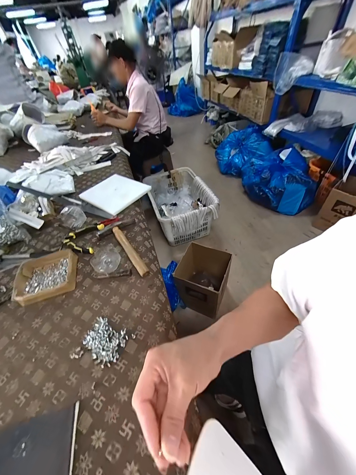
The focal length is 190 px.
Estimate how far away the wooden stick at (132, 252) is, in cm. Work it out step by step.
Endpoints: (115, 226), (146, 275)
True size ≈ 17.2 cm
Size in pixels = √((146 - 115)² + (275 - 226)²) = 58 px
Distance = focal length × true size / size in pixels = 190 × 17.2 / 58 = 56.3 cm
